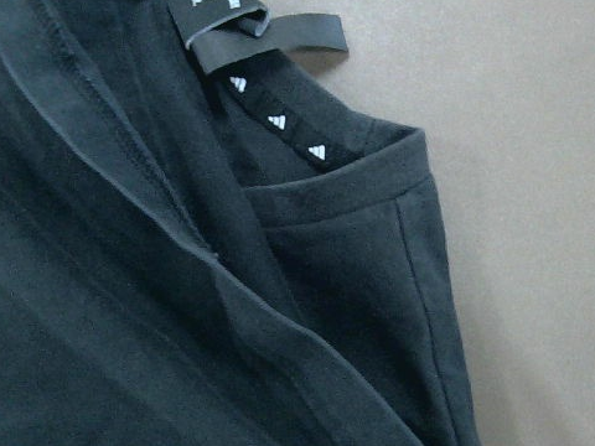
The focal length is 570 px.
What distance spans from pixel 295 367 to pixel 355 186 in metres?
0.060

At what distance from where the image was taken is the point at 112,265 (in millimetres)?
202

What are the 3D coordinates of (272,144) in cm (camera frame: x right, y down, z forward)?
(-0.9, -2.8, 20.7)

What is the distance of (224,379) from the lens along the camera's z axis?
0.188m

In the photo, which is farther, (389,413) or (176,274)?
(176,274)

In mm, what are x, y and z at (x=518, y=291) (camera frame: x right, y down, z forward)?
(74, 23, 195)

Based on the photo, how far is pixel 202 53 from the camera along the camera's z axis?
0.204 m

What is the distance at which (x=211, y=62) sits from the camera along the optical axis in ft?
0.662

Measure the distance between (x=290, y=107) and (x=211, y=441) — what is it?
0.383 ft

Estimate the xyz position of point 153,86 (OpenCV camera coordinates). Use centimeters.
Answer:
(-5.2, -5.0, 20.7)

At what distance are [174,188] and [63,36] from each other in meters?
0.066

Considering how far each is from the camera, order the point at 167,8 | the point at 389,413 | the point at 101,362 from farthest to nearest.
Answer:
the point at 167,8
the point at 101,362
the point at 389,413

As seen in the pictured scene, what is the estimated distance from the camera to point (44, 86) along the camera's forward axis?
7.53 inches

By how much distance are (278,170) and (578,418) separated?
127mm

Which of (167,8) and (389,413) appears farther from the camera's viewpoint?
(167,8)

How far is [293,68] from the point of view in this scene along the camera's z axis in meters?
0.205

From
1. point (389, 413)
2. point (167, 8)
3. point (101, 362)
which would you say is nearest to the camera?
point (389, 413)

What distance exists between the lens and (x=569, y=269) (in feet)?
0.638

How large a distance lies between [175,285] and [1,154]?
8.4 centimetres

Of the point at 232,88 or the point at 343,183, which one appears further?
the point at 232,88

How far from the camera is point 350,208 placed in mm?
187

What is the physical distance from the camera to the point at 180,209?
189 millimetres

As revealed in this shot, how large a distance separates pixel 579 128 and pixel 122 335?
172 mm
